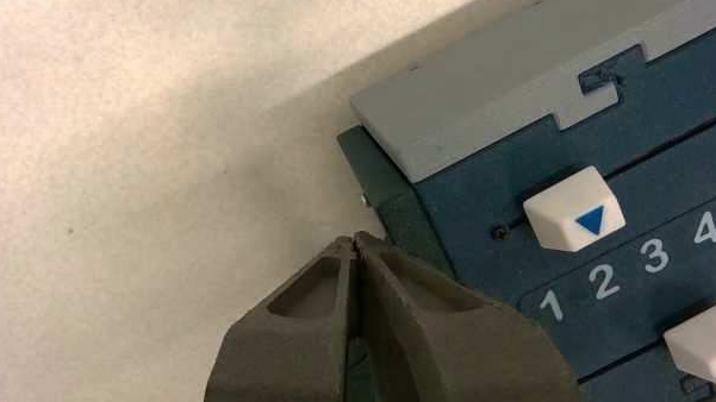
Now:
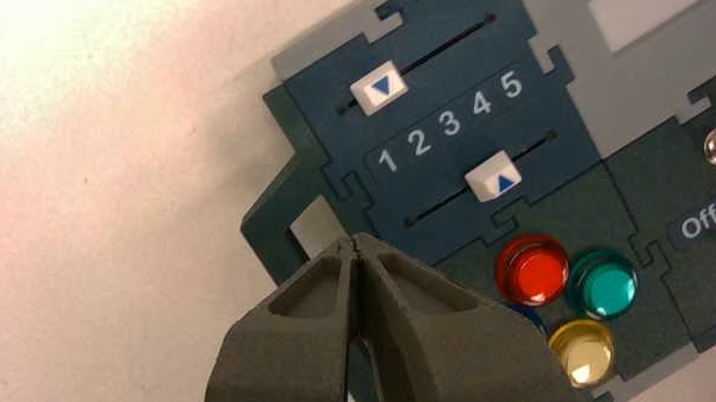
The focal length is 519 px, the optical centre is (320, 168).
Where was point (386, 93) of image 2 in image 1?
[596, 232]
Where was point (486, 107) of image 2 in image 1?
[713, 235]
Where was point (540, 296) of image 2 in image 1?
out of view
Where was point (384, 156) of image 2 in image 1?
[548, 299]
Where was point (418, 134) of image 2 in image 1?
[605, 270]
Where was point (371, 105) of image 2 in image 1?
[562, 243]
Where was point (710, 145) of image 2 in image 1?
out of view
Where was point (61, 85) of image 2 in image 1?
[36, 98]
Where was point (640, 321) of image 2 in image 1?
out of view
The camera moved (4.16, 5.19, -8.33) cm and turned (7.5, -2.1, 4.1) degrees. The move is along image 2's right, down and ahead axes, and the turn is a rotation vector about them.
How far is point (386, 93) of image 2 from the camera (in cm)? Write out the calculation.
In image 1: (596, 232)
Lens distortion: small
Without the rotation = (596, 232) rotated by (-7.5, 2.1, -4.1) degrees = (634, 283)
Parallax in x = 634 - 386 = 248 px
Pixels from centre = 634 - 320 = 314 px
Depth = (focal length × move right - pixels from centre × move ahead) / parallax = (519 × 4.16 - 314 × (-8.33)) / 248 = (2159.04 - (-2615.62)) / 248 = 4774.66 / 248 = 19.3 cm
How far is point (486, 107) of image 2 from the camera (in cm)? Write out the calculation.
In image 1: (713, 235)
Lens distortion: small
Without the rotation = (713, 235) rotated by (-7.5, 2.1, -4.1) degrees = (760, 278)
Parallax in x = 760 - 486 = 274 px
Pixels from centre = 760 - 320 = 440 px
Depth = (focal length × move right - pixels from centre × move ahead) / parallax = (519 × 4.16 - 440 × (-8.33)) / 274 = (2159.04 - (-3665.2)) / 274 = 5824.24 / 274 = 21.3 cm
